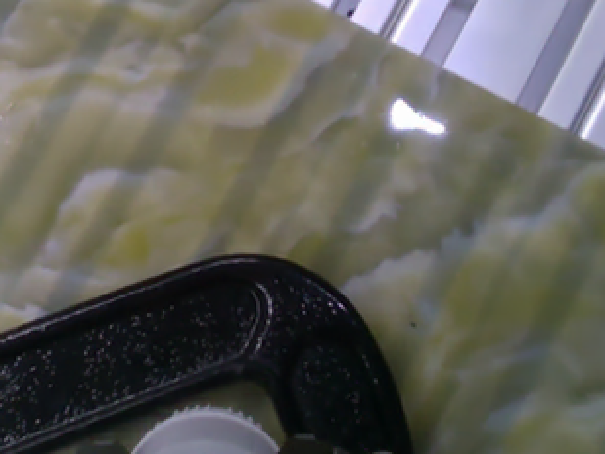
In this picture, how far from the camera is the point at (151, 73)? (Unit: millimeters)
338mm
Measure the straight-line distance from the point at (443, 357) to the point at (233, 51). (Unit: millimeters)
139mm
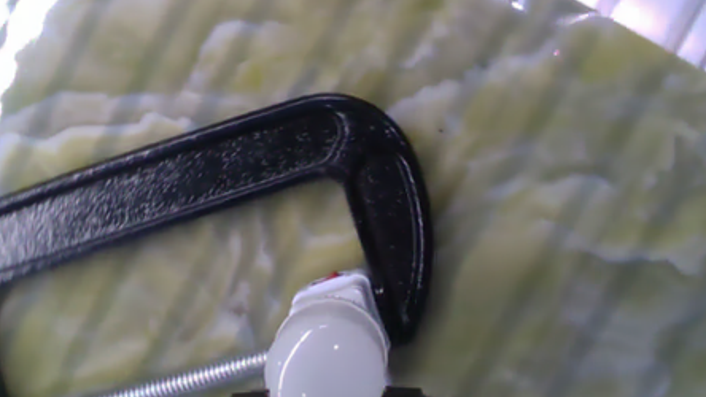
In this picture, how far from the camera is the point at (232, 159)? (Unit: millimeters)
374mm
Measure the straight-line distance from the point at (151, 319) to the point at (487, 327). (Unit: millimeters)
183mm
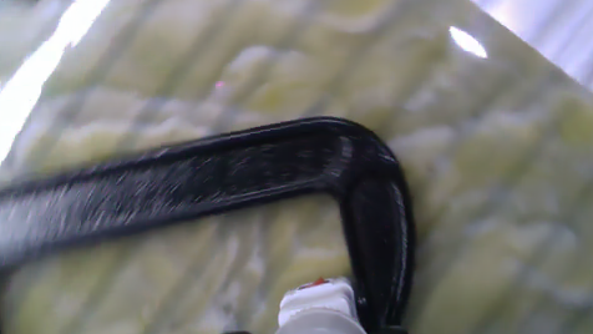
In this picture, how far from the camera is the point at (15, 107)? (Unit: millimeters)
357mm
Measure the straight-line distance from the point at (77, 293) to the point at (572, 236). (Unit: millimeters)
298mm
